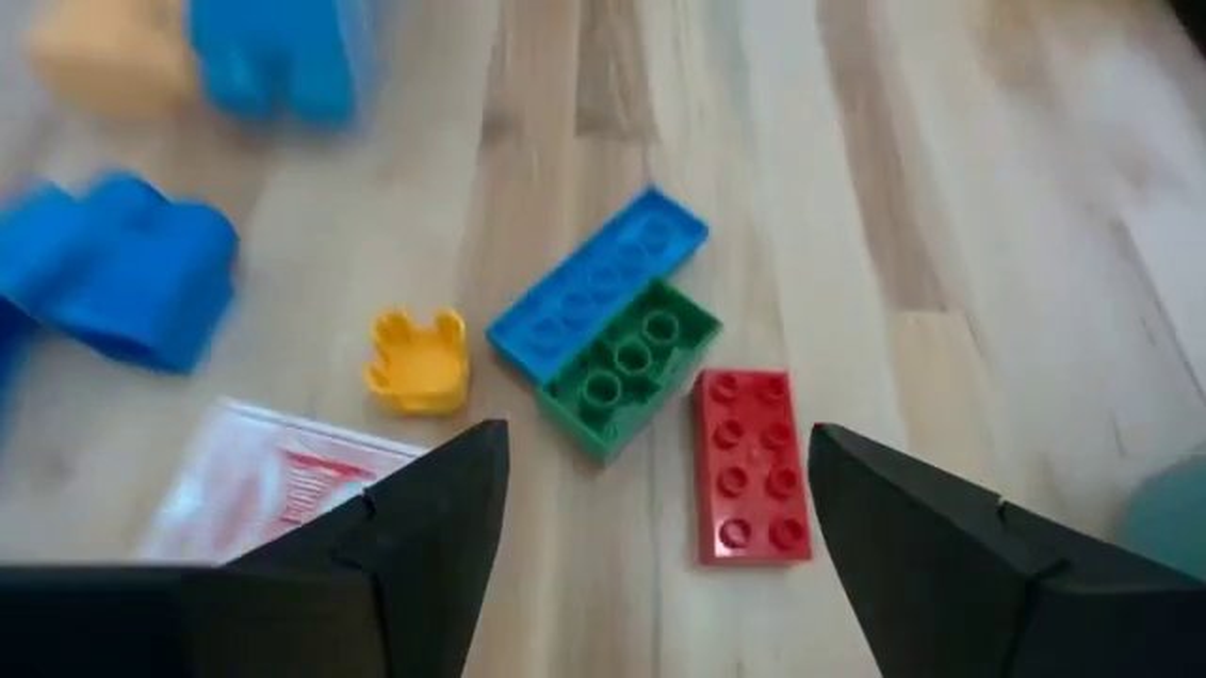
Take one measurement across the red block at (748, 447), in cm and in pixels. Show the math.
Real span ≈ 6.4 cm
Endpoints: (744, 369), (756, 563)
Apparent span = √((756 - 744)² + (563 - 369)²) = 194 px
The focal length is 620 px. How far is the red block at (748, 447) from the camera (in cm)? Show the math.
Depth = focal length × real span / apparent span = 620 × 6.4 / 194 = 20.5 cm
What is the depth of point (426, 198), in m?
0.263
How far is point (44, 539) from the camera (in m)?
0.191
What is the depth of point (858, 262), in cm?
26.6
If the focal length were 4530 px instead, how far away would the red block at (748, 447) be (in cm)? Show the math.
Depth = focal length × real span / apparent span = 4530 × 6.4 / 194 = 149.4 cm
